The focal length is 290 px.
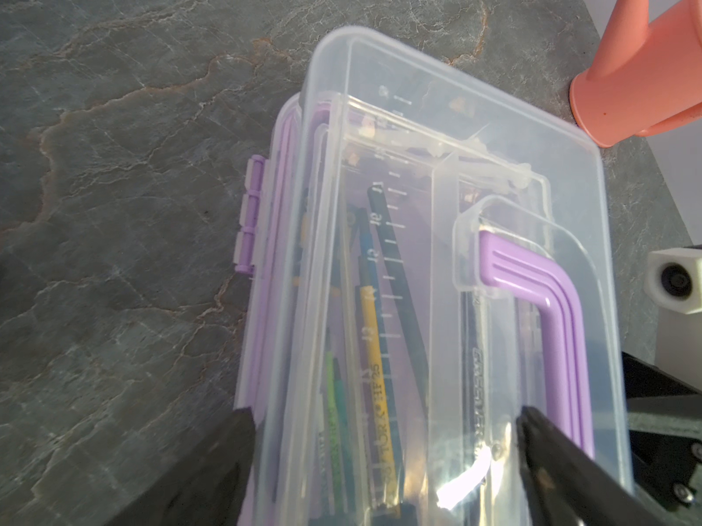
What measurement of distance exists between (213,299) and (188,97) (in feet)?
0.407

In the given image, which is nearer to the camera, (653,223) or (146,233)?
(146,233)

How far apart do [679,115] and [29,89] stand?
1.907 ft

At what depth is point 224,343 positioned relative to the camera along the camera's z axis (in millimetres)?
185

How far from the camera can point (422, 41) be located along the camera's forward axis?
27.2 cm

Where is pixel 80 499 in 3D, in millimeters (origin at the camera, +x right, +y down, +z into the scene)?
(-129, 107, 156)

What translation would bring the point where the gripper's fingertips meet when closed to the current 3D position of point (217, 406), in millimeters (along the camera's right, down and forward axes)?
(-85, 28, 84)

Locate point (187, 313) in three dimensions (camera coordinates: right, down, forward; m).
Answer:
(-0.094, 0.027, 0.181)

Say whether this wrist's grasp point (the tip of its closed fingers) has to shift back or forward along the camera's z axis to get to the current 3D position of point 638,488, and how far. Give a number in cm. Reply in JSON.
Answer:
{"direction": "forward", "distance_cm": 3.3}

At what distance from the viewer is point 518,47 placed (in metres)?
0.321

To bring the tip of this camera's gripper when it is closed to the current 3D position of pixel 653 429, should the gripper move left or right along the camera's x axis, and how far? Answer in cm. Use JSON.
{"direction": "right", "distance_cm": 12.3}

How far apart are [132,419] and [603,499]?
0.659 feet

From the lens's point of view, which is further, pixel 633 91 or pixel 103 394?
pixel 633 91

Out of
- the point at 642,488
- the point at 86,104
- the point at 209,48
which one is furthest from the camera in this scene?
the point at 209,48

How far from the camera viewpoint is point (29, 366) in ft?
0.519

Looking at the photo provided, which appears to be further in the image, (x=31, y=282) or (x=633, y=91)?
(x=633, y=91)

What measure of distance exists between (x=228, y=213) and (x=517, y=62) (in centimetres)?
34.4

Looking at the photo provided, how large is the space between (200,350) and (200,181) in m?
0.097

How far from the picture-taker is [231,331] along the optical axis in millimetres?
187

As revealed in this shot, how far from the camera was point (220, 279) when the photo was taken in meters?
0.190

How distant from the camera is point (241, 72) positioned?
0.702 ft

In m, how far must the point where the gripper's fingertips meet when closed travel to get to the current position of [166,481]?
0.056

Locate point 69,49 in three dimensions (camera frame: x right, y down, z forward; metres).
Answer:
(-0.161, -0.116, 0.184)

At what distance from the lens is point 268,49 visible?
0.731ft

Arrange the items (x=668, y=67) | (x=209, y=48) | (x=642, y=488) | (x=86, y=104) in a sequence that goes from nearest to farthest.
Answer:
(x=642, y=488), (x=86, y=104), (x=209, y=48), (x=668, y=67)

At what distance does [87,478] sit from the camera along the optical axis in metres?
0.158

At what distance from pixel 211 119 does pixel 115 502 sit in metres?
0.207
